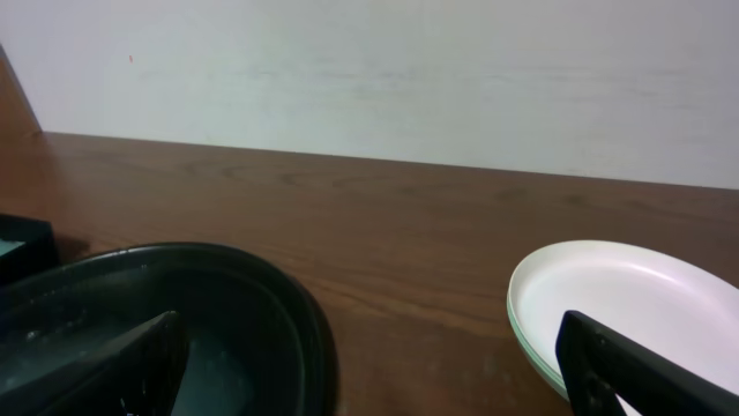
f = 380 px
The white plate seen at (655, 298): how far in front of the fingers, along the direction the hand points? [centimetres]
approx. 18.3 cm
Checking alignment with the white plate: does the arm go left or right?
right
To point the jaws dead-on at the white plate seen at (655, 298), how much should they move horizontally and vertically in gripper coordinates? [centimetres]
24.4 cm to the right, 13.0 cm down
